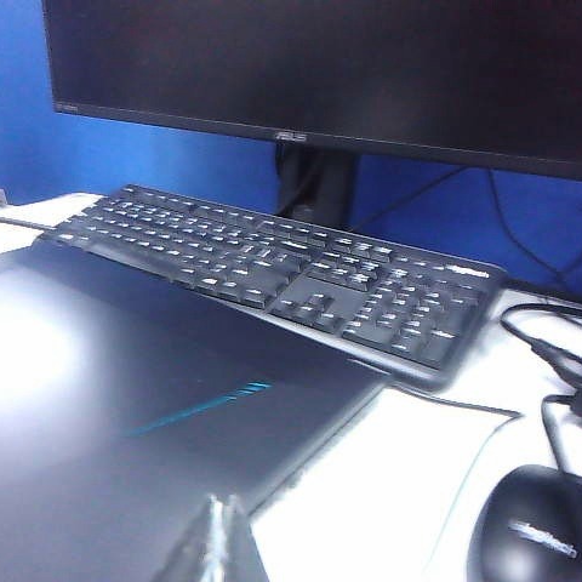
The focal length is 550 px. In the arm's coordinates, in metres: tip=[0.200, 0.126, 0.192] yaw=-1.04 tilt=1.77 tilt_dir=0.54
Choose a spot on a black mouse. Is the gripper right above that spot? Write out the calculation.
Black mouse: at (538, 534)
Where the gripper would land: below the image
Offset right in the image ~ 0.117 m
Offset up in the image ~ 0.097 m
Image right, in the arm's axes = (cos(yaw), sin(yaw)) = (cos(-1.04), sin(-1.04)) = (0.506, -0.862)
Image up, in the arm's axes = (-sin(yaw), cos(yaw)) = (0.862, 0.506)
Move = offset right * image right + offset up * image up = 0.117 * (0.506, -0.862) + 0.097 * (0.862, 0.506) = (0.143, -0.052) m
Goal = tip + move = (0.200, 0.126) + (0.143, -0.052) = (0.343, 0.074) m
Length of the move = sqrt(0.143**2 + (-0.052)**2) = 0.152 m
Lined up (within 0.02 m)? 0.152 >= 0.02, so no
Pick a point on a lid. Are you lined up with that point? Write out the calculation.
Lid: at (97, 414)
Where the gripper would land: below the image
Offset right in the image ~ -0.080 m
Offset up in the image ~ 0.168 m
Image right, in the arm's axes = (cos(yaw), sin(yaw)) = (cos(-1.04), sin(-1.04)) = (0.506, -0.862)
Image up, in the arm's axes = (-sin(yaw), cos(yaw)) = (0.862, 0.506)
Move = offset right * image right + offset up * image up = -0.080 * (0.506, -0.862) + 0.168 * (0.862, 0.506) = (0.104, 0.154) m
Goal = tip + move = (0.200, 0.126) + (0.104, 0.154) = (0.304, 0.280) m
Length of the move = sqrt(0.104**2 + 0.154**2) = 0.186 m
Lined up (within 0.02 m)? 0.186 >= 0.02, so no
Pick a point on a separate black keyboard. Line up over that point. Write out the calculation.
Separate black keyboard: at (278, 268)
Where the gripper would land: below the image
Offset right in the image ~ 0.011 m
Offset up in the image ~ 0.381 m
Image right, in the arm's axes = (cos(yaw), sin(yaw)) = (cos(-1.04), sin(-1.04)) = (0.506, -0.862)
Image up, in the arm's axes = (-sin(yaw), cos(yaw)) = (0.862, 0.506)
Move = offset right * image right + offset up * image up = 0.011 * (0.506, -0.862) + 0.381 * (0.862, 0.506) = (0.334, 0.183) m
Goal = tip + move = (0.200, 0.126) + (0.334, 0.183) = (0.534, 0.309) m
Length of the move = sqrt(0.334**2 + 0.183**2) = 0.381 m
Lined up to begin with (within 0.02 m)? 0.381 >= 0.02, so no
